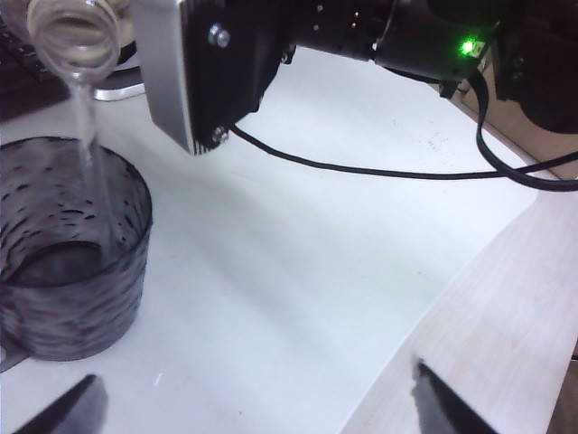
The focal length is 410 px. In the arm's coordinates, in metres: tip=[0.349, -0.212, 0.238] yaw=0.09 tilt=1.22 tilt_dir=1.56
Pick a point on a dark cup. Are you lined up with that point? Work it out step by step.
Dark cup: pixel (75, 246)
Spot straight below the gripper: below the picture
Gap right in the picture ~ -0.097 m
Gap up in the picture ~ 0.120 m
Picture right, in the arm's axes = (cos(yaw), sin(yaw)) = (cos(0.09), sin(0.09)) = (0.996, 0.090)
Picture up, in the arm's axes = (-sin(yaw), cos(yaw)) = (-0.090, 0.996)
Move = gap right * picture right + gap up * picture up = -0.097 * (0.996, 0.090) + 0.120 * (-0.090, 0.996) = (-0.107, 0.111) m
Goal = tip + move = (0.349, -0.212) + (-0.107, 0.111) = (0.242, -0.101) m
Distance to move = sqrt((-0.107)**2 + 0.111**2) = 0.154 m
Lined up (within 0.02 m)? 0.154 >= 0.02, so no
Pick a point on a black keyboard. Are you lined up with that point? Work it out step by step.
Black keyboard: pixel (31, 88)
Spot straight below the gripper: below the picture
Gap right in the picture ~ -0.160 m
Gap up in the picture ~ 0.226 m
Picture right, in the arm's axes = (cos(yaw), sin(yaw)) = (cos(0.09), sin(0.09)) = (0.996, 0.090)
Picture up, in the arm's axes = (-sin(yaw), cos(yaw)) = (-0.090, 0.996)
Move = gap right * picture right + gap up * picture up = -0.160 * (0.996, 0.090) + 0.226 * (-0.090, 0.996) = (-0.180, 0.211) m
Goal = tip + move = (0.349, -0.212) + (-0.180, 0.211) = (0.169, -0.001) m
Distance to move = sqrt((-0.180)**2 + 0.211**2) = 0.277 m
Lined up (within 0.02 m)? 0.277 >= 0.02, so no
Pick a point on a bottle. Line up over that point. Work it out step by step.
Bottle: pixel (77, 36)
Spot straight below the gripper: below the picture
Gap right in the picture ~ -0.074 m
Gap up in the picture ~ 0.105 m
Picture right, in the arm's axes = (cos(yaw), sin(yaw)) = (cos(0.09), sin(0.09)) = (0.996, 0.090)
Picture up, in the arm's axes = (-sin(yaw), cos(yaw)) = (-0.090, 0.996)
Move = gap right * picture right + gap up * picture up = -0.074 * (0.996, 0.090) + 0.105 * (-0.090, 0.996) = (-0.083, 0.098) m
Goal = tip + move = (0.349, -0.212) + (-0.083, 0.098) = (0.266, -0.114) m
Distance to move = sqrt((-0.083)**2 + 0.098**2) = 0.128 m
Lined up to begin with (within 0.02 m)? 0.128 >= 0.02, so no
